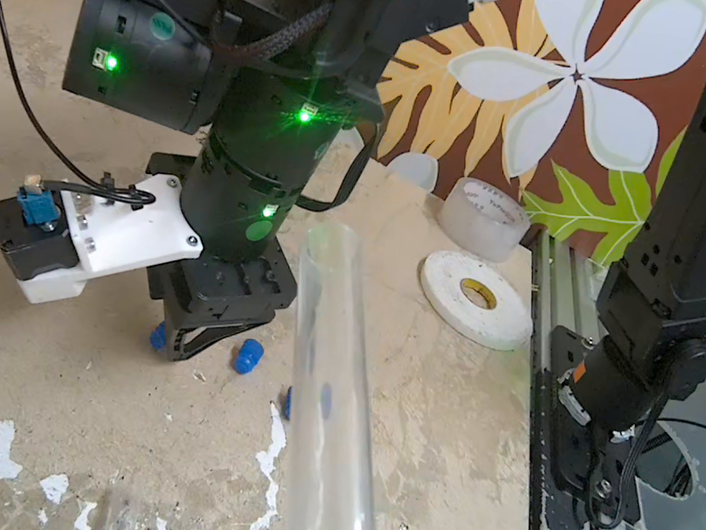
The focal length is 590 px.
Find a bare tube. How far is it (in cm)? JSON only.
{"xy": [325, 482], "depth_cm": 9.1}
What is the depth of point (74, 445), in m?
0.329
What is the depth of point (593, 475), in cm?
46.6
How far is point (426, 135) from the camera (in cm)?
78.2
